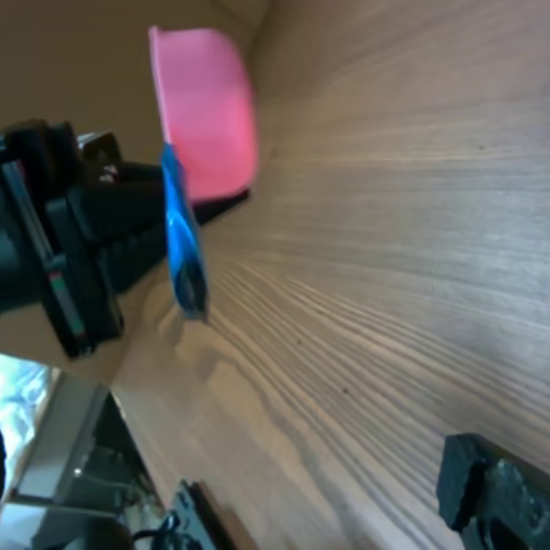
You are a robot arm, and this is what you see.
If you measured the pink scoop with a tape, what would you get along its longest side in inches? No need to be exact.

about 3 inches

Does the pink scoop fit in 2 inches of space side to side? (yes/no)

yes

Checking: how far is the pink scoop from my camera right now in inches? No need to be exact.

about 8 inches

